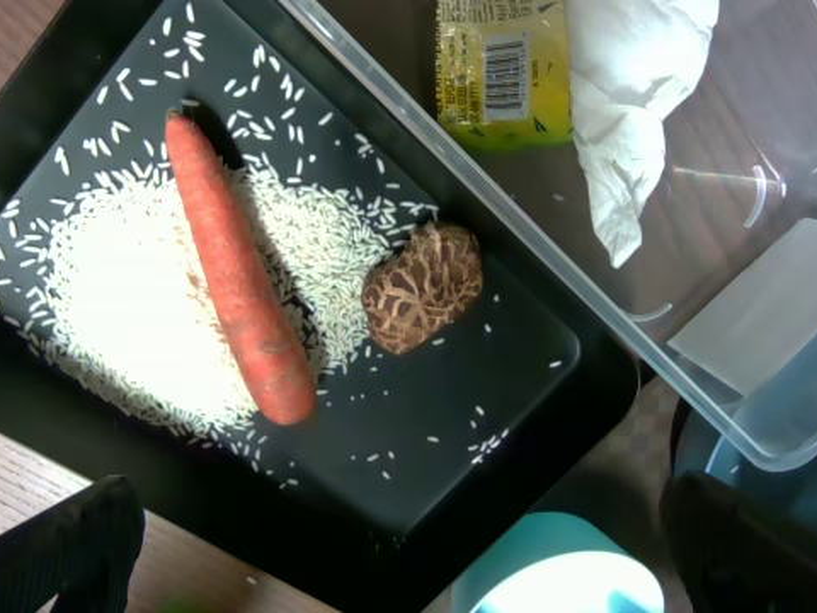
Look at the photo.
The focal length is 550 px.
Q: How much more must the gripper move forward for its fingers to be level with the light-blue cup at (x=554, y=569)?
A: 111mm.
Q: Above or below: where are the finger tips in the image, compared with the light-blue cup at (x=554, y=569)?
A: Above.
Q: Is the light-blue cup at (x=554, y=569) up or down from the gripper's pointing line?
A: Down.
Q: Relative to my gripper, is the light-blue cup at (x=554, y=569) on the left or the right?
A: Right.
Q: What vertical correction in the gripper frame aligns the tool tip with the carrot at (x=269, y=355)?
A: Down 46mm.
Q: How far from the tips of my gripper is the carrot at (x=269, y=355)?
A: 145mm.
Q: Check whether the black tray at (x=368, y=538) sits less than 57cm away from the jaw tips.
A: Yes.
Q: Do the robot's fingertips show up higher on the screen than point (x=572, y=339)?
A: No.
